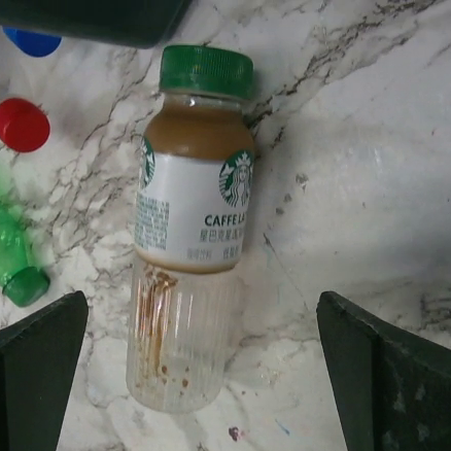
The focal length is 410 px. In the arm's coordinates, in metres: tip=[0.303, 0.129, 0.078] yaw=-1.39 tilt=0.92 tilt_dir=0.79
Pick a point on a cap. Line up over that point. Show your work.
Cap: at (191, 69)
Where the gripper would land: (284, 271)
Error right in the image ~ -0.017 m
Error up in the image ~ 0.089 m
Image right, in the arm's axes = (cos(yaw), sin(yaw)) = (cos(-1.39), sin(-1.39)) = (0.180, -0.984)
Image up, in the arm's axes = (-sin(yaw), cos(yaw)) = (0.984, 0.180)
Move = error right * image right + error up * image up = -0.017 * (0.180, -0.984) + 0.089 * (0.984, 0.180) = (0.085, 0.033) m
New position = tip + move = (0.303, 0.129) + (0.085, 0.033) = (0.388, 0.162) m
Length of the move = sqrt(0.085**2 + 0.033**2) = 0.091 m
Lined up already (within 0.02 m)? 0.091 >= 0.02, so no
